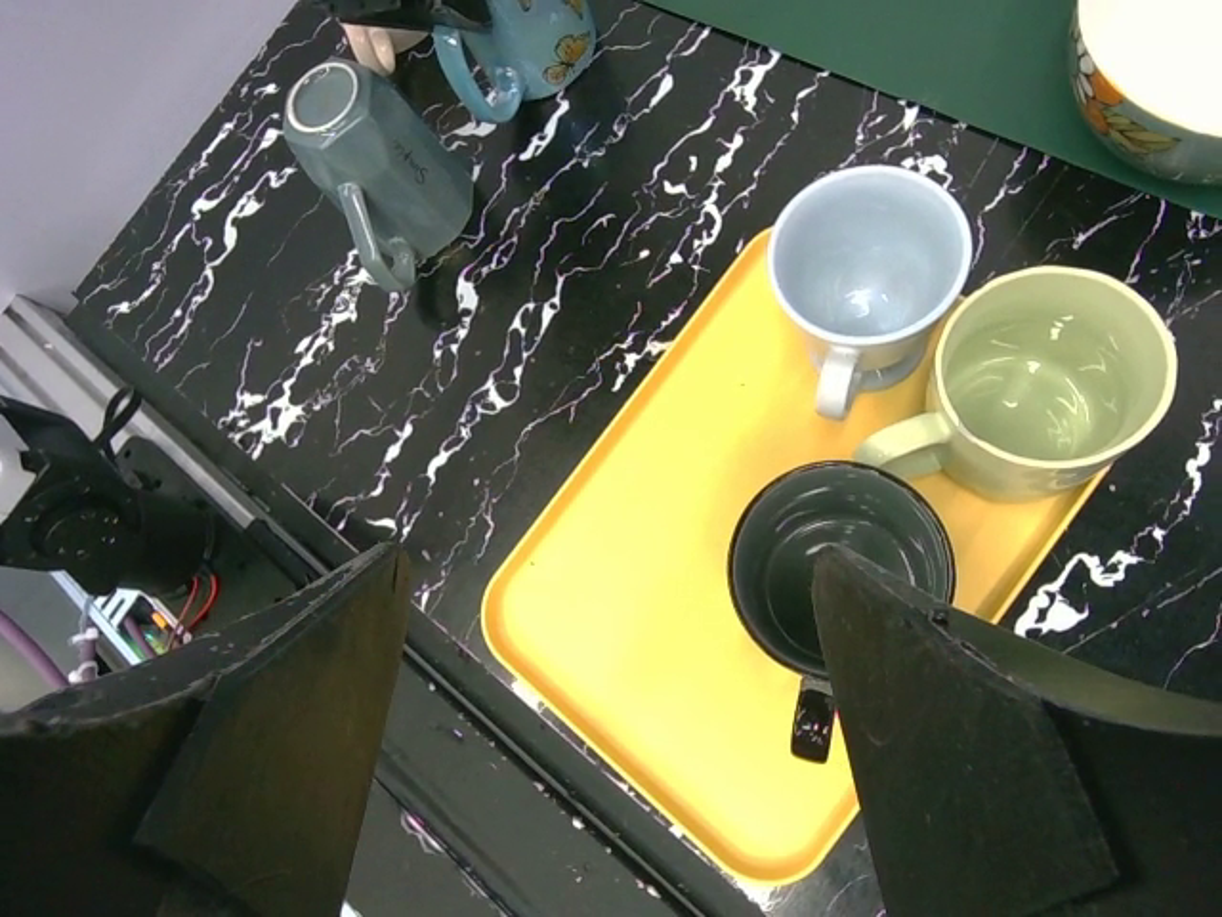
I'm about to grab the grey ceramic mug at <401, 190>. How wide is it? Report lengths in m.
0.070m
Find the distance between the grey ceramic mug at <401, 190> and the yellow tray at <608, 612>. Report lengths in m.
0.281m
distance camera the butterfly mug at <537, 46>
Report lengths in m.
0.482m
